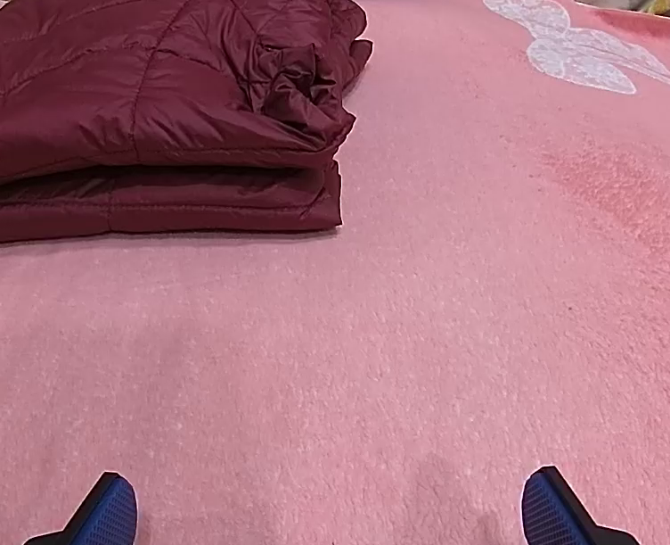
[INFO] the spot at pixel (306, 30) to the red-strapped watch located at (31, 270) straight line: no red-strapped watch in view
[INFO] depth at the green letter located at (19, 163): green letter not visible
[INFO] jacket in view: yes
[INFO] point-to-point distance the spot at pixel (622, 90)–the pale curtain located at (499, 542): no pale curtain visible
